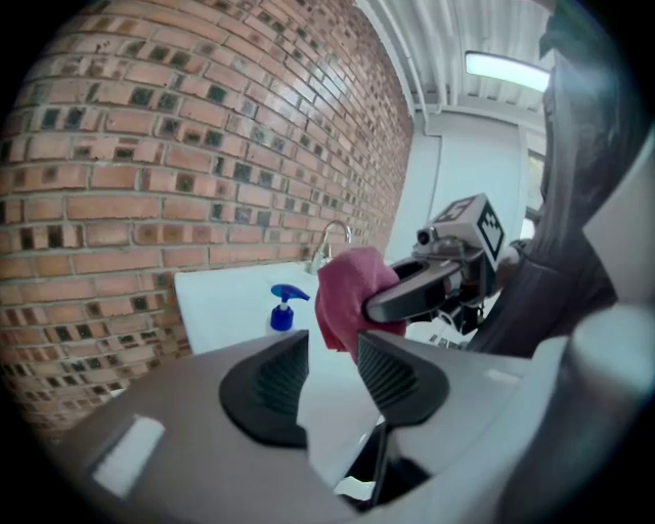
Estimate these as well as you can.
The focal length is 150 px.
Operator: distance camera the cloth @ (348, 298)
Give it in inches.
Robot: 5.4 in
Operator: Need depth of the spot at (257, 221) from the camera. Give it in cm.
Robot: 46.3 cm
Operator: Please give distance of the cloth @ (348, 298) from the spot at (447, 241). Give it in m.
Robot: 0.128 m
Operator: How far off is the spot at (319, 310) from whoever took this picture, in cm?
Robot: 16.2 cm
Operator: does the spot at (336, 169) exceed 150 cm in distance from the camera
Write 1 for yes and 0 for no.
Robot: 0
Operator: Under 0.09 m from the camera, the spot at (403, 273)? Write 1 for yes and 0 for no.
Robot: 0
